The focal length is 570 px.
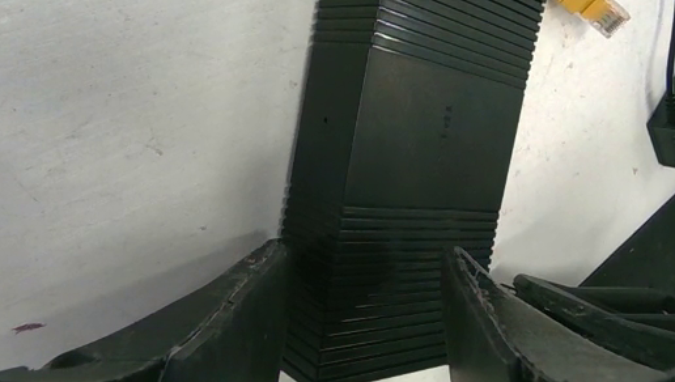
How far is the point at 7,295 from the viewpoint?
0.412 feet

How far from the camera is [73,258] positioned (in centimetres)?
13.2

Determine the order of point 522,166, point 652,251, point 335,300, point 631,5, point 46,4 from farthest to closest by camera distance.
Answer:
point 652,251
point 631,5
point 522,166
point 335,300
point 46,4

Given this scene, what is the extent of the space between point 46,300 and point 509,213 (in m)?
0.167

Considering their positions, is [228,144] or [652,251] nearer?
[228,144]

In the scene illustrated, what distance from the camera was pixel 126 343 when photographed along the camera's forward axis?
0.084 m

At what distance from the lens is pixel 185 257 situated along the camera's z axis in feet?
0.484

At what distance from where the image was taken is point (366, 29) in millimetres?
137

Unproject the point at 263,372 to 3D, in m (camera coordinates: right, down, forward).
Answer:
(-0.015, 0.038, 0.119)

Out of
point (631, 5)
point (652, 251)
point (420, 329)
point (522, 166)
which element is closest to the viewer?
point (420, 329)

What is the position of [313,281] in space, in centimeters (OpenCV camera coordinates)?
(-0.6, 2.4, 14.9)

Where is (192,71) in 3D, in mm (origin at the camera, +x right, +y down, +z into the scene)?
(-34, -29, 138)

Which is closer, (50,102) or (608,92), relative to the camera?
(50,102)

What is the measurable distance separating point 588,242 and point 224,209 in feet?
0.644

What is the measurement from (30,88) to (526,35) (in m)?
0.131

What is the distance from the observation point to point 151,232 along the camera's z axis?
141 mm

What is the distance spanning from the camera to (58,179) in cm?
12.6

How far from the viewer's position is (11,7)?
11.5cm

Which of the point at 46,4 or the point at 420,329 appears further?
the point at 420,329

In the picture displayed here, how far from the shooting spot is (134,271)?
141 mm

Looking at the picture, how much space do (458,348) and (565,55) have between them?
16.3 centimetres

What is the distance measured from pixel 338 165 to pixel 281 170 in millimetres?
22
